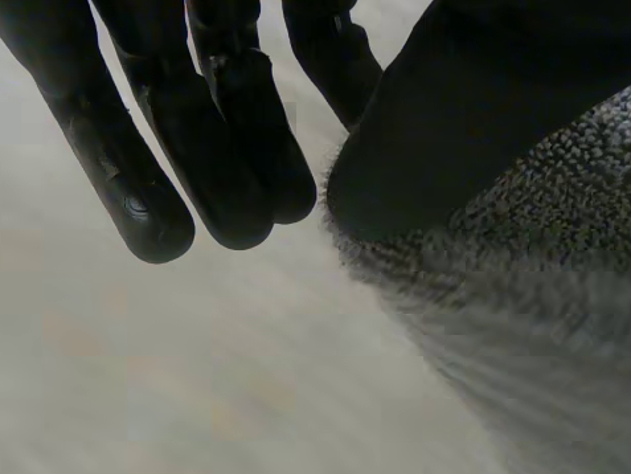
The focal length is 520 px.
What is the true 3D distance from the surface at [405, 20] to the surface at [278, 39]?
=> 15.3 centimeters
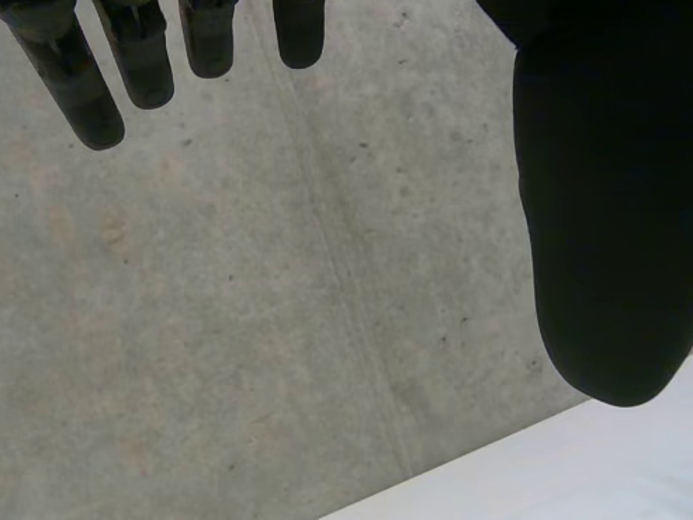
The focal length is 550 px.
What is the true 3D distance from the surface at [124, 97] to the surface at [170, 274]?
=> 21.6 centimeters
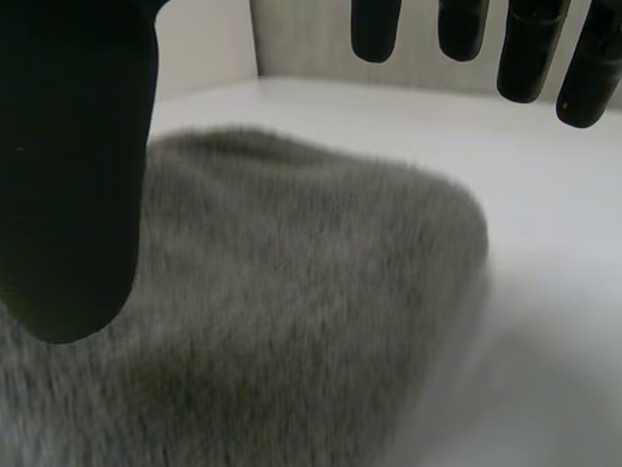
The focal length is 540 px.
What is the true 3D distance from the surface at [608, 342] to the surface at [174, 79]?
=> 73.4 centimeters
